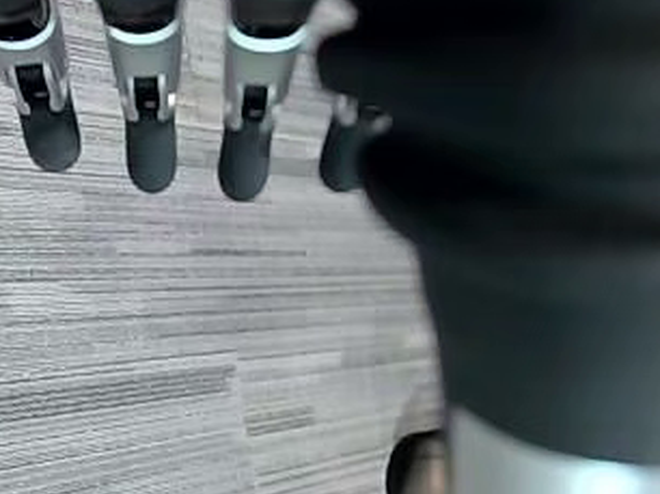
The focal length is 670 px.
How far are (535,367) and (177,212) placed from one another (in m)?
0.749

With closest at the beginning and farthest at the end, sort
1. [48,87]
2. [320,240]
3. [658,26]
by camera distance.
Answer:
[658,26] < [48,87] < [320,240]

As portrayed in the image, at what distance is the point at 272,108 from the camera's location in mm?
152

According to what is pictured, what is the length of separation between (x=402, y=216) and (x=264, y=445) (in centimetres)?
77.2

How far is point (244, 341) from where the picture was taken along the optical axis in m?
0.810

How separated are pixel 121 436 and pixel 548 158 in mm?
695

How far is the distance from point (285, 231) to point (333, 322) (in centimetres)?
14.0

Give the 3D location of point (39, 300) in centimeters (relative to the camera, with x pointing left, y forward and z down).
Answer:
(29.3, 64.7, 5.4)

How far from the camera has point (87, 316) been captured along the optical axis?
67.9cm

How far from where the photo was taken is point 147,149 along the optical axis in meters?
0.180

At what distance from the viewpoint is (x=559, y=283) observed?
6.0 centimetres

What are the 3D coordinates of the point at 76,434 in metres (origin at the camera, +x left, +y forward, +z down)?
(0.255, 0.643, 0.189)

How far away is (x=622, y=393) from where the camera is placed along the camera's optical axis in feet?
0.211

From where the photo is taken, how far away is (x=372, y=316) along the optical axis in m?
0.978

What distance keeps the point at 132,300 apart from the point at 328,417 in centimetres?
31.4

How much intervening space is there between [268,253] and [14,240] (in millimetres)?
325

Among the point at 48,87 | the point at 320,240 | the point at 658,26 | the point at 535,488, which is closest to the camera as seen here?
the point at 658,26

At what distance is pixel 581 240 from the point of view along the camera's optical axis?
0.189ft

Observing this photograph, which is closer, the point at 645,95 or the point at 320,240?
the point at 645,95

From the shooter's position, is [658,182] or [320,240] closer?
[658,182]

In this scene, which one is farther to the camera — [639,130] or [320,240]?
[320,240]

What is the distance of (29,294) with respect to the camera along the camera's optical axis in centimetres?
64.1

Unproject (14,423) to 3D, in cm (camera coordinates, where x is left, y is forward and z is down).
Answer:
(30.1, 60.4, 16.8)
